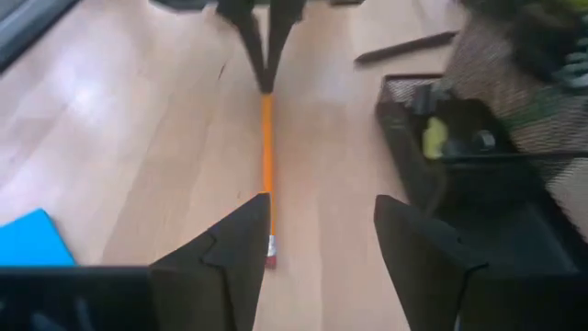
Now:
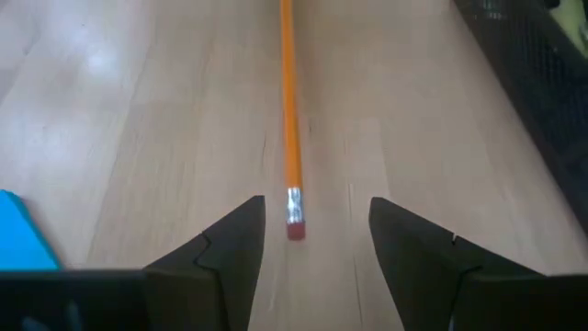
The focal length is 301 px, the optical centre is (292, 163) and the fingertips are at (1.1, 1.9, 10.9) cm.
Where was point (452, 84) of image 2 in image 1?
[370, 174]
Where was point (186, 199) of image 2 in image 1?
[180, 231]
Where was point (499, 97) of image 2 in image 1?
[397, 186]
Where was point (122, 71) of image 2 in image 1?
[138, 133]
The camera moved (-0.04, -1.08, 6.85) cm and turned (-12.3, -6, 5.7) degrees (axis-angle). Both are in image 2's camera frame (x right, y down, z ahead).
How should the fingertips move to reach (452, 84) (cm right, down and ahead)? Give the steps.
In image 1: (370, 174)
Lens distortion: small
Corrected for the turn = (370, 174) rotated by (12.3, 6, -5.7) degrees = (404, 98)
Parallax in x = 404 - 452 = -48 px
Pixels from centre = 404 - 292 = 112 px
Depth = (focal length * move right - pixels from centre * move ahead) / parallax = (301 * (-0.04) - 112 * 6.85) / (-48) = (-12.04 - 767.2) / (-48) = -779.24 / (-48) = 16.2 cm
Right of the camera = (x - centre x) * depth / focal length = (452 - 292) * 16.2 / 301 = 8.6 cm
Down from the camera = (y - centre y) * depth / focal length = (84 - 163) * 16.2 / 301 = -4.3 cm
From the fingertips = (right, down, depth) - fingertips = (8.6, -4.3, 16.2) - (1.1, 1.9, 10.9) = (7.5, -6.2, 5.3) cm
If I closed now, would that point be between the fingertips? no
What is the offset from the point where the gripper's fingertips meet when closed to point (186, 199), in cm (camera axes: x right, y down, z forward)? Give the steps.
In image 1: (180, 231)
Lens distortion: small
Corrected for the turn = (180, 231) rotated by (12.3, 6, -5.7) degrees = (221, 173)
Parallax in x = 221 - 186 = 35 px
Pixels from centre = 221 - 292 = -71 px
Depth = (focal length * move right - pixels from centre * move ahead) / parallax = (301 * (-0.04) - (-71) * 6.85) / 35 = (-12.04 - (-486.35)) / 35 = 474.31 / 35 = 13.6 cm
Right of the camera = (x - centre x) * depth / focal length = (186 - 292) * 13.6 / 301 = -4.8 cm
Down from the camera = (y - centre y) * depth / focal length = (199 - 163) * 13.6 / 301 = 1.6 cm
From the fingertips = (right, down, depth) - fingertips = (-4.8, 1.6, 13.6) - (1.1, 1.9, 10.9) = (-5.9, -0.3, 2.7) cm
If I closed now, would that point be between the fingertips? no
